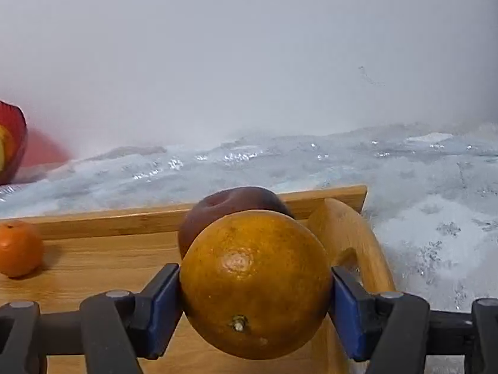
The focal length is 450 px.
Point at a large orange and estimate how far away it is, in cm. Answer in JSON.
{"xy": [255, 274], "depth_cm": 11.4}
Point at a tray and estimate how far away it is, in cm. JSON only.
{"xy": [106, 249], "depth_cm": 30.1}
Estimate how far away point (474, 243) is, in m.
0.259
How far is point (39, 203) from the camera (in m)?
0.431
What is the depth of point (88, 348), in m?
0.073
